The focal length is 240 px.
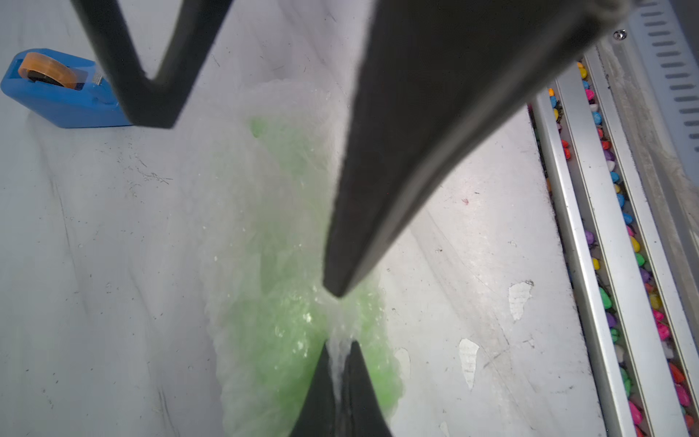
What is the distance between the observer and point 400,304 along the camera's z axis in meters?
0.192

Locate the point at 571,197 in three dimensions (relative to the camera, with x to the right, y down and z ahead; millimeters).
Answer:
(185, -14, 201)

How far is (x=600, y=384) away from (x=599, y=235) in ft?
0.327

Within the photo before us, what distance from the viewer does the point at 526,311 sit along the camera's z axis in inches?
7.13

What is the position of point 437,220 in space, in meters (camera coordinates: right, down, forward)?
(0.077, 0.004, 0.206)

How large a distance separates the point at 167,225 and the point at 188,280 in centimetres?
5.7

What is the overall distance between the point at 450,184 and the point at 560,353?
137mm

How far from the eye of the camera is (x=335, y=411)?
0.066 m

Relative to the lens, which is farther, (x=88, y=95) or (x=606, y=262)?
(x=88, y=95)

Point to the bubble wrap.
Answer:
(241, 181)

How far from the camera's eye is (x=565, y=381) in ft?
0.549

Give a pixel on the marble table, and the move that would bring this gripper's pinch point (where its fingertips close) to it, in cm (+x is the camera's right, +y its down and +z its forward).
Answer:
(94, 226), offset (-24.9, -4.0, 14.7)

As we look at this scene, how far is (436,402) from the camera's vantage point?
172 millimetres

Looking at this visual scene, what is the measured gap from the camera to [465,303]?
0.613 ft

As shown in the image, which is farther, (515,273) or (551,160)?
(551,160)

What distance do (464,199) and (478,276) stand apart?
6.0 cm

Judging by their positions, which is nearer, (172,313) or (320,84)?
(172,313)

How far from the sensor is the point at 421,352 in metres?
0.181

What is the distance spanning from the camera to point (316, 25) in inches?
10.99
